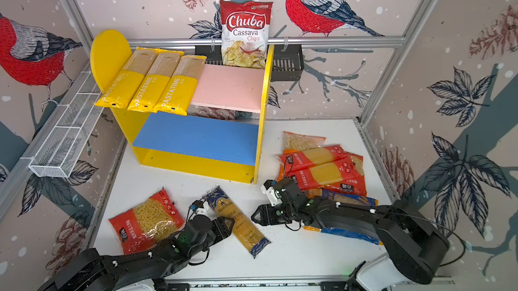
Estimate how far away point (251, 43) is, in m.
0.88
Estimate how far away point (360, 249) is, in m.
0.84
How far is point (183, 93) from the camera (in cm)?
72.9
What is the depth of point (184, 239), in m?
0.66
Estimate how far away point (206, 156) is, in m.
0.90
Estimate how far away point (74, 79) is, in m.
0.87
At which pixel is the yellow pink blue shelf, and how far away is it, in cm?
(221, 134), 99.0 cm
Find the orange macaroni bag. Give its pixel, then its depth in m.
(292, 143), 1.081 m
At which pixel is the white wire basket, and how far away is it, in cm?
(55, 158), 70.6 cm
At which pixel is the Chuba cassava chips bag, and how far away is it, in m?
(245, 25), 0.857 m
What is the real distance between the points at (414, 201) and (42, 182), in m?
1.27
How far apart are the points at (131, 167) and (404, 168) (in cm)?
112.3
